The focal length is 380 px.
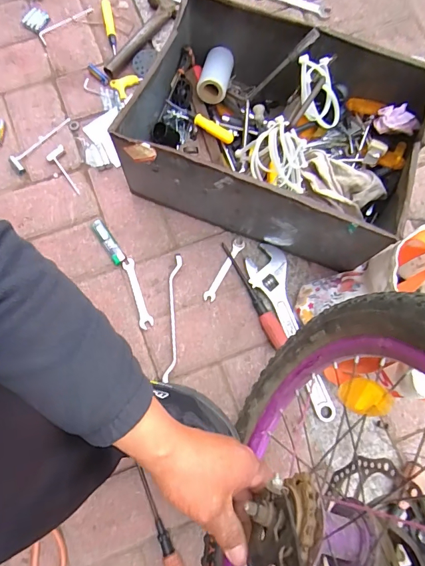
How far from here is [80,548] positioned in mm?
537

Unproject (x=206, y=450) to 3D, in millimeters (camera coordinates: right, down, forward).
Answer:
(-6, 149, 339)

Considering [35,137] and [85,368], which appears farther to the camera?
[35,137]

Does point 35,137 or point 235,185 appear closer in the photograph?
point 235,185

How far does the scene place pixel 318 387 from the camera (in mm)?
594

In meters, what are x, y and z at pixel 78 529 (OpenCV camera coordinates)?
(-0.196, 0.362, 0.550)

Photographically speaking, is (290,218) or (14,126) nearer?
(290,218)

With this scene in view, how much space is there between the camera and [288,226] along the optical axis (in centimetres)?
54.5

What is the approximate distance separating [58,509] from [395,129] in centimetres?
64.2

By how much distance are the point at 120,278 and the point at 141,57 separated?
42.9 cm

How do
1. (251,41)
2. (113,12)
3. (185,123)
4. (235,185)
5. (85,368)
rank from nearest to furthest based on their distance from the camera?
(85,368) → (235,185) → (251,41) → (185,123) → (113,12)

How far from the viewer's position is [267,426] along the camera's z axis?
50.1cm

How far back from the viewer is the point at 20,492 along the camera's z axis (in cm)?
24.8

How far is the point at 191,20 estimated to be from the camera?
23.53 inches

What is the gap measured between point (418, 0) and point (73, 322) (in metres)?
0.903

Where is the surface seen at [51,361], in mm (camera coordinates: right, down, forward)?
(-121, 58, 280)

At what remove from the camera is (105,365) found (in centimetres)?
29.7

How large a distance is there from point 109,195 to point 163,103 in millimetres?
189

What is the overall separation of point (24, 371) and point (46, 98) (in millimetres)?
625

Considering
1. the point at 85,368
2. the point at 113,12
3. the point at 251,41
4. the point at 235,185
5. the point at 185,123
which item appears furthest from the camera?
the point at 113,12

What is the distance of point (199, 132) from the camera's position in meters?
0.651

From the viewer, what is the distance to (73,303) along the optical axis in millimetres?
301

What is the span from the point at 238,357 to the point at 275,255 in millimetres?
180
